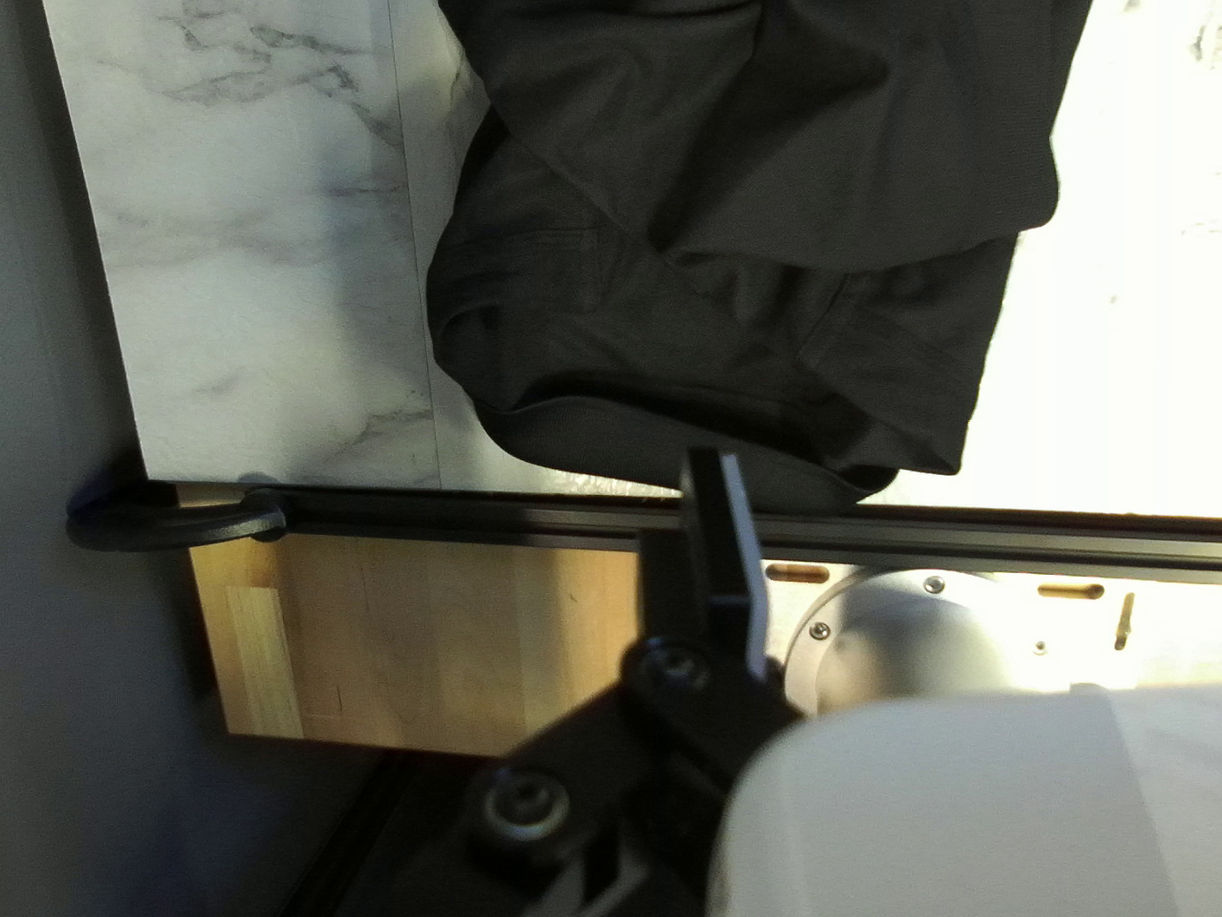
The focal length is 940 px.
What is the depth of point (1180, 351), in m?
0.374
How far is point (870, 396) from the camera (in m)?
0.357
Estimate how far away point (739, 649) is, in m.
0.108
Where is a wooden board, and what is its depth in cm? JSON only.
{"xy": [394, 643], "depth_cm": 50.6}
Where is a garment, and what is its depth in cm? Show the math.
Pixel: (758, 177)
Edge pixels: (435, 255), (1011, 255)
Span in pixels = 1011 - 435 = 576 px
True span ≈ 21.5 cm
Depth = focal length × true span / span in pixels = 940 × 21.5 / 576 = 35.1 cm
